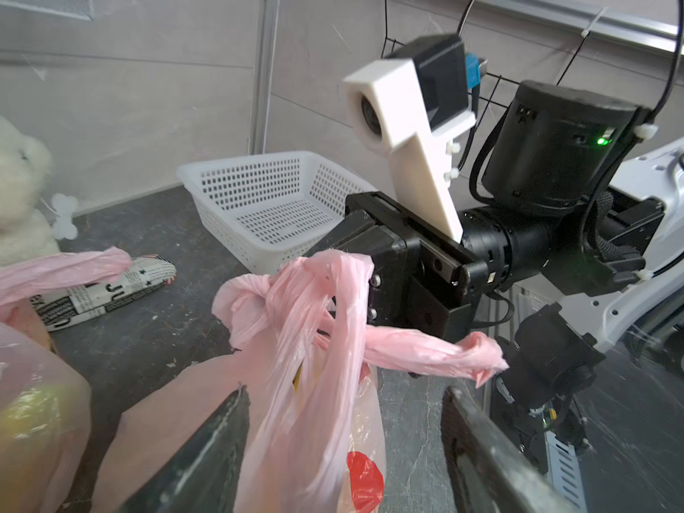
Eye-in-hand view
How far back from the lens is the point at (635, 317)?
32.5 centimeters
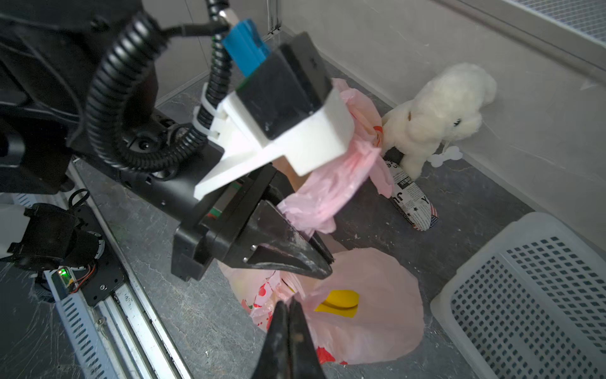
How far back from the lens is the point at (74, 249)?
36.7 centimeters
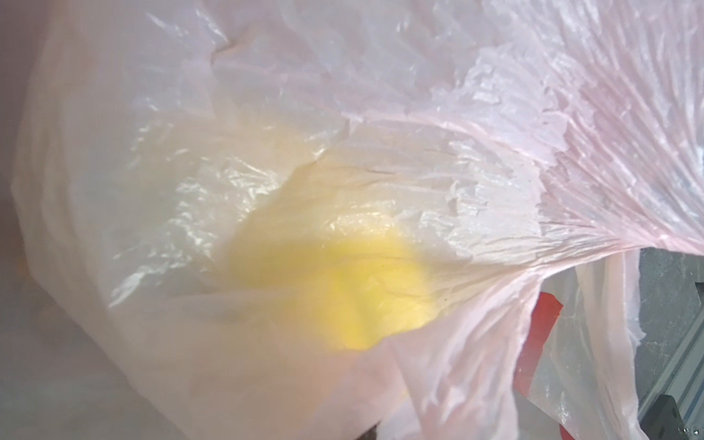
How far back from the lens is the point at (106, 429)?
16.3 centimeters
